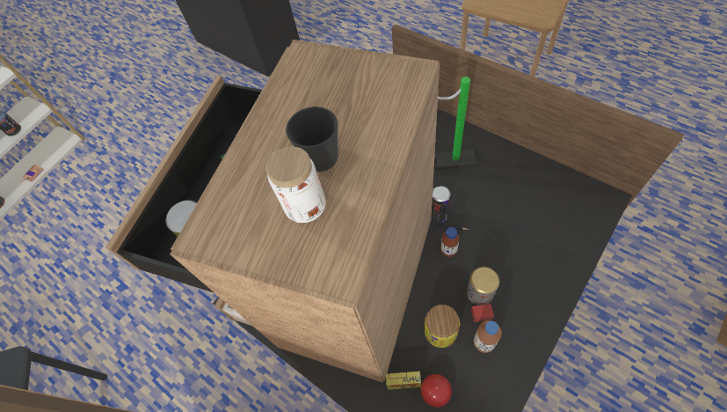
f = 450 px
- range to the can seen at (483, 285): 1155 millimetres
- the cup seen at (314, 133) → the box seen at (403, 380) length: 672 millimetres
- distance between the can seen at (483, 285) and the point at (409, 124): 559 millimetres
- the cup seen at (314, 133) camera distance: 753 millimetres
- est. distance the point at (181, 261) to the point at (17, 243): 2134 millimetres
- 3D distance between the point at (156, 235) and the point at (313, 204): 499 millimetres
